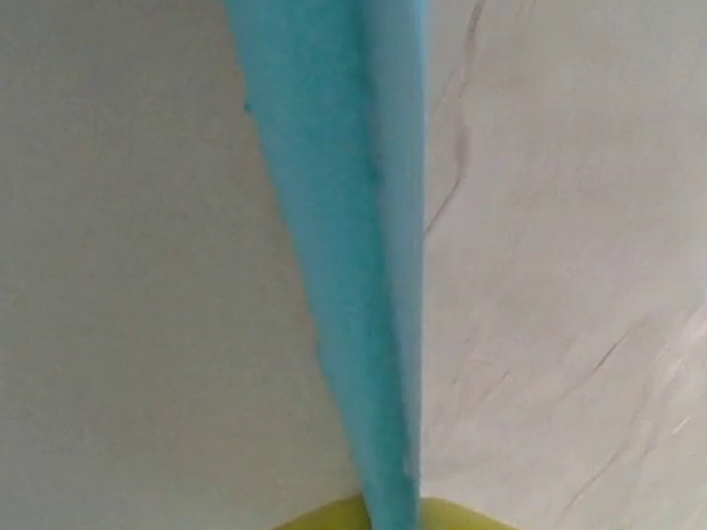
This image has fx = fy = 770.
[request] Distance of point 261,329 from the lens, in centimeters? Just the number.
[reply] 19.0
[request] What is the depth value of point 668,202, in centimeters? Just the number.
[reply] 15.3
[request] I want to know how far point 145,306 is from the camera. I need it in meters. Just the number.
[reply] 0.194
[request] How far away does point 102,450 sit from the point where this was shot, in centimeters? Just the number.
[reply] 22.4
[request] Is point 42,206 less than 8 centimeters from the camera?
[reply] no
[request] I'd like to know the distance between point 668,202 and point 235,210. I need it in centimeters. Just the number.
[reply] 9.3
